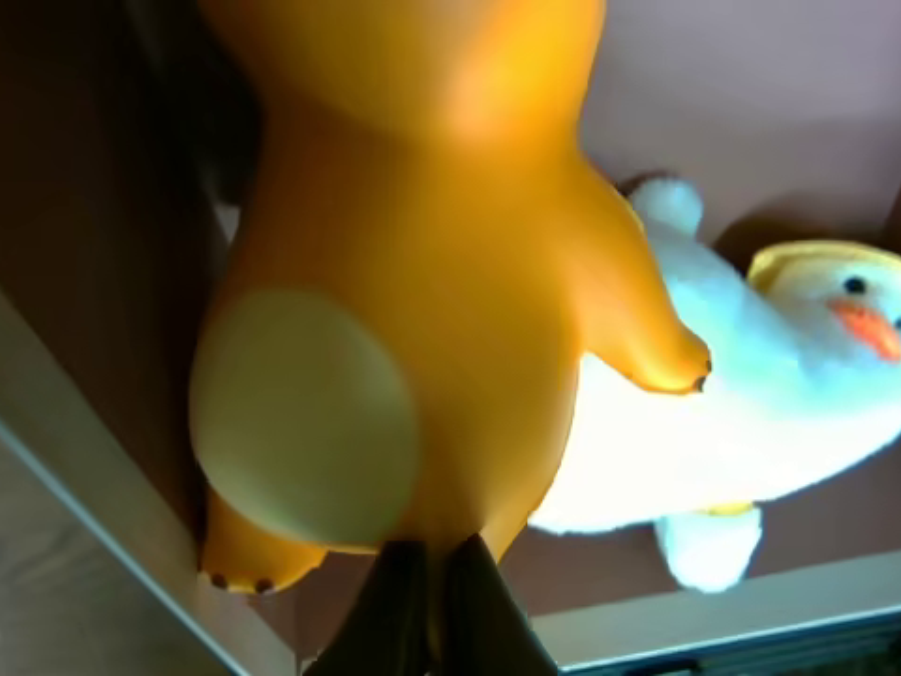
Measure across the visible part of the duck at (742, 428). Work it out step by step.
Physical size ≈ 9.0 cm
Edges: (688, 586), (808, 240)
Size in the image = √((808 − 688)² + (586 − 240)²) = 366 px
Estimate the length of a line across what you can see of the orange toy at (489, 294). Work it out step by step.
Physical size ≈ 7.0 cm
Edges: (216, 294), (665, 294)
Size in the image = 665 − 216 = 449 px
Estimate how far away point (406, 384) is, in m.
0.081
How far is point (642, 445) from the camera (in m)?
0.125
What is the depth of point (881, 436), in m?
0.139
